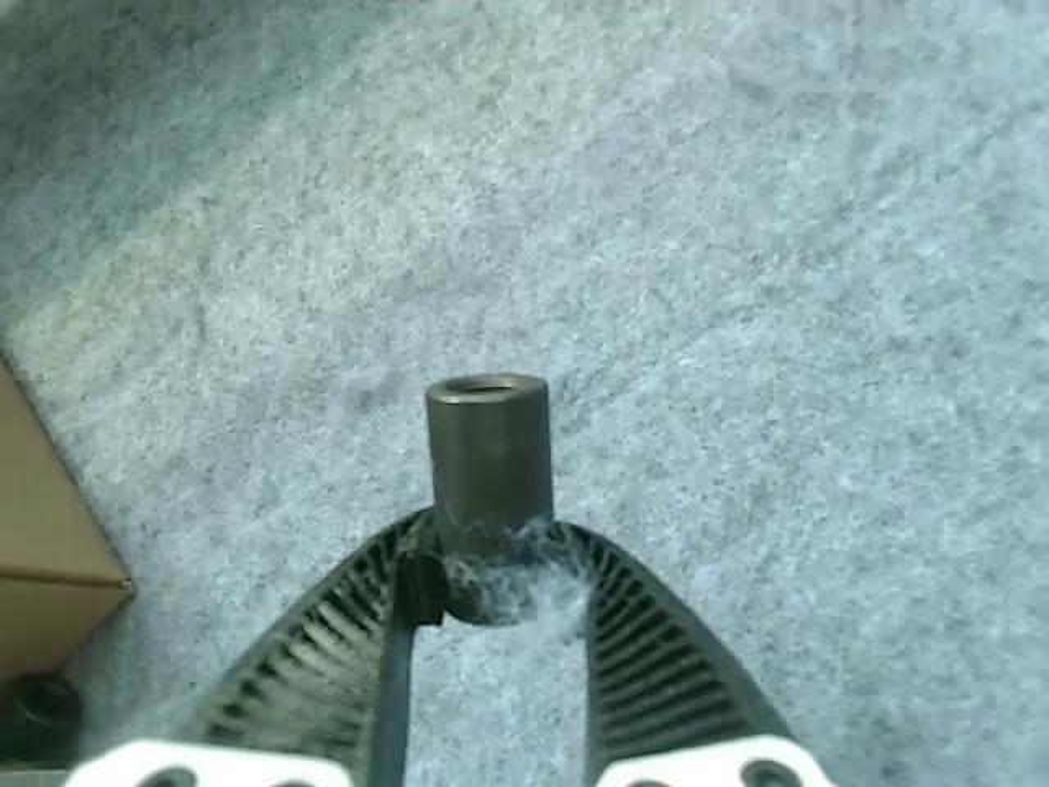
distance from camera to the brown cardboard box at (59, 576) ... 18.3 centimetres.
